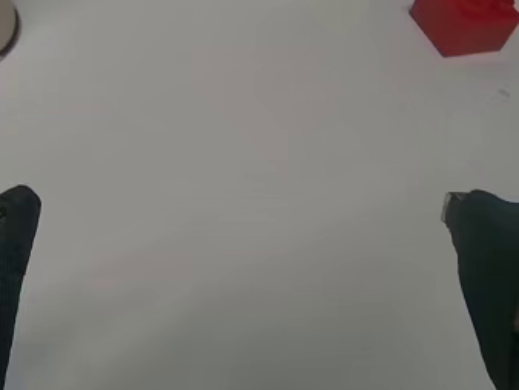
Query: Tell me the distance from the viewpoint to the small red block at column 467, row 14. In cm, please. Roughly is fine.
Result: approx. 26 centimetres
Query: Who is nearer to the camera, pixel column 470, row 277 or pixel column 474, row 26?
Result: pixel column 470, row 277
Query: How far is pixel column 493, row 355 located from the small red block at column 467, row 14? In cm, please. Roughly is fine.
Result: approx. 20 centimetres
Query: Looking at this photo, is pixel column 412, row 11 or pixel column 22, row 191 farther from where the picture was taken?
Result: pixel column 412, row 11
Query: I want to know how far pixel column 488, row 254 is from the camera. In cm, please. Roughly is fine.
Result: approx. 9 centimetres
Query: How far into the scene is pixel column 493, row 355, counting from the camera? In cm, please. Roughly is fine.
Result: approx. 9 centimetres
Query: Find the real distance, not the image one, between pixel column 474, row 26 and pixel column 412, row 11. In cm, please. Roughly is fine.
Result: approx. 3 centimetres
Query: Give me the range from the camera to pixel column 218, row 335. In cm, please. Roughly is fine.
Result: approx. 16 centimetres
